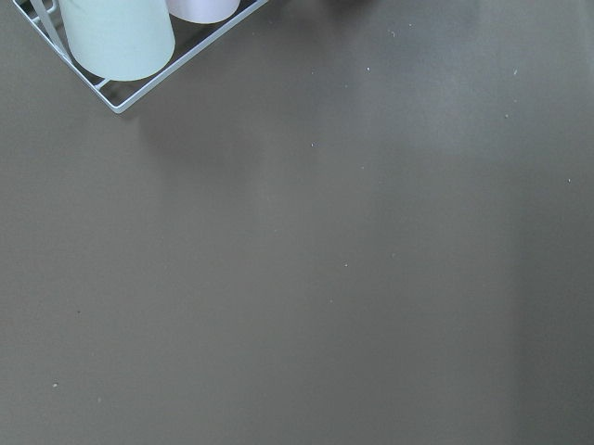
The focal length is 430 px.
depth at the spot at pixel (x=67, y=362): 36.3 centimeters
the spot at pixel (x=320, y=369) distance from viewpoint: 42.0 centimeters
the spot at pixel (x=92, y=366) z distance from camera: 36.7 centimeters
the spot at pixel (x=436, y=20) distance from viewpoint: 50.1 centimeters
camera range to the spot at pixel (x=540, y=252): 50.6 centimeters
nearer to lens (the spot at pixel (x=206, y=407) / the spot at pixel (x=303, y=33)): the spot at pixel (x=206, y=407)
